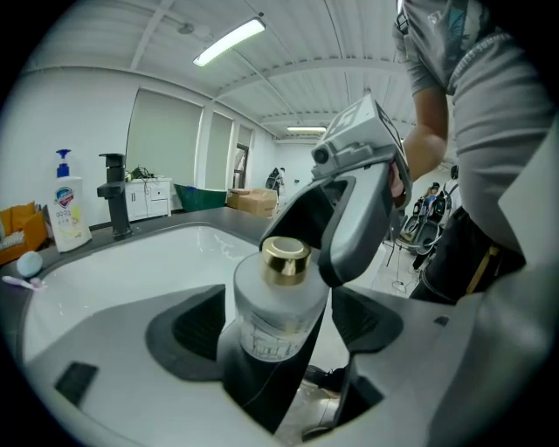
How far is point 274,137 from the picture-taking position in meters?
4.39

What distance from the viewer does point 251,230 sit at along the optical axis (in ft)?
1.20

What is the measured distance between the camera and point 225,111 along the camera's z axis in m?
2.61

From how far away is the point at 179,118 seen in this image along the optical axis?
1.85 m

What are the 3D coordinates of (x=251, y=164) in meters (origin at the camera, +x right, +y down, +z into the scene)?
(-0.919, -1.910, 4.040)

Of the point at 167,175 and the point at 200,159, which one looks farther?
the point at 200,159

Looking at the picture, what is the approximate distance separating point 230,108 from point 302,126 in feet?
6.58

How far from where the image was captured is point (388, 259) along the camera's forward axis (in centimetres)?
180.4

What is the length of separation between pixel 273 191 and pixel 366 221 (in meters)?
3.19

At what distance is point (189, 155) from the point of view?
236.7 cm

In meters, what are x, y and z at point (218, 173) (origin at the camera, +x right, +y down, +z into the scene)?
(-1.635, -1.345, 3.254)

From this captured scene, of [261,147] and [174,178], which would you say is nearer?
[174,178]

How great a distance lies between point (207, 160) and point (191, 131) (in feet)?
2.57

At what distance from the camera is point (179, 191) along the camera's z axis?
6.717ft

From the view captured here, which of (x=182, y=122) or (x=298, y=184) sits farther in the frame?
(x=298, y=184)

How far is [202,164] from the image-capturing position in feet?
8.56

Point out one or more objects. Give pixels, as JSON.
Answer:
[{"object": "black faucet", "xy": [114, 194]}, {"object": "pump soap bottle", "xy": [67, 209]}]

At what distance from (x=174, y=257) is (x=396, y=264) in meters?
2.64
